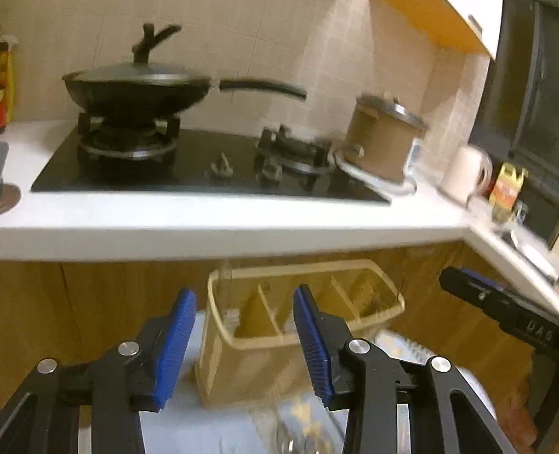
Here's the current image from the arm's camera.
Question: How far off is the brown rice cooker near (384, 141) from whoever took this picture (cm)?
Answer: 79.2

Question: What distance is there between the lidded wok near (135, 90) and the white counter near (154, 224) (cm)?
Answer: 23.3

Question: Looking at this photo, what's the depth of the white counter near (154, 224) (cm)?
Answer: 31.2

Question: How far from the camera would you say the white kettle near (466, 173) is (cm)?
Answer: 93.1

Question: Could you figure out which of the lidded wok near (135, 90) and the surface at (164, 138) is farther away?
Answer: surface at (164, 138)

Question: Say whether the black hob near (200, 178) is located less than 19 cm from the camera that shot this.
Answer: no

